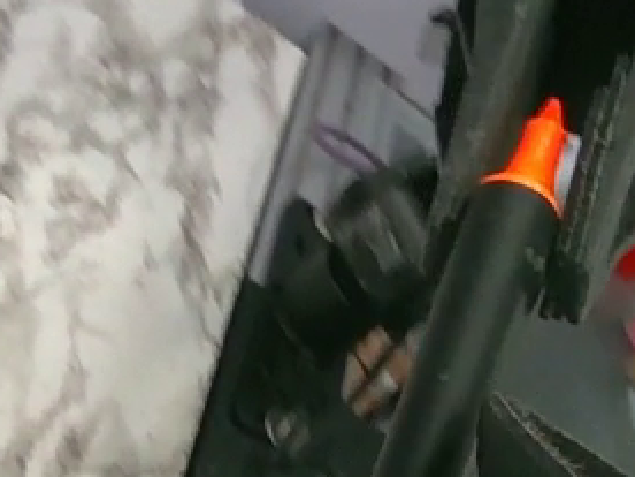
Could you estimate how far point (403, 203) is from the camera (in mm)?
549

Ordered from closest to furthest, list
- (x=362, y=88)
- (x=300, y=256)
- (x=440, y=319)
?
(x=440, y=319) < (x=300, y=256) < (x=362, y=88)

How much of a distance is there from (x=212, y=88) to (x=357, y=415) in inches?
10.32

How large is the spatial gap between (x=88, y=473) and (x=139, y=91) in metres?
0.283

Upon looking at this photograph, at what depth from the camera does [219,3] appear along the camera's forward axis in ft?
2.594

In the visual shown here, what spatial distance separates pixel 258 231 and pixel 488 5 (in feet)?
1.619

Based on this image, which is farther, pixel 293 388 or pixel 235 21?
pixel 235 21

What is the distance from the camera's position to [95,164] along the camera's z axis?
0.615 meters

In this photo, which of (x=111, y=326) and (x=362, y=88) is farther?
(x=362, y=88)

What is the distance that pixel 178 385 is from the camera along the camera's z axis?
0.564 meters

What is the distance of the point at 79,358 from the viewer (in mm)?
531

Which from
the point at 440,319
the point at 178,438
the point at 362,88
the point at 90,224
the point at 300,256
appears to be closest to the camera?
the point at 440,319

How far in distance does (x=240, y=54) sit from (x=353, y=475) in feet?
1.113

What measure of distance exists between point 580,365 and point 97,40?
0.466m

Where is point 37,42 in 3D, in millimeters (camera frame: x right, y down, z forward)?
(-180, -125, 639)

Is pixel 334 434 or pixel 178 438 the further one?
pixel 334 434

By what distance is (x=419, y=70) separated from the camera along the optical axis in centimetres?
87.8

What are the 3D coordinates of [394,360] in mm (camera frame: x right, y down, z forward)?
(47, 77, 626)

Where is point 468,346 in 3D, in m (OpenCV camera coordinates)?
(0.024, 0.017, 0.158)

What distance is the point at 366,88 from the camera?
0.852 m

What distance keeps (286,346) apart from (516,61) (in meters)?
0.451

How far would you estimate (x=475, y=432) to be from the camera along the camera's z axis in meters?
0.155

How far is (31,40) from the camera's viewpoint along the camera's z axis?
2.084ft
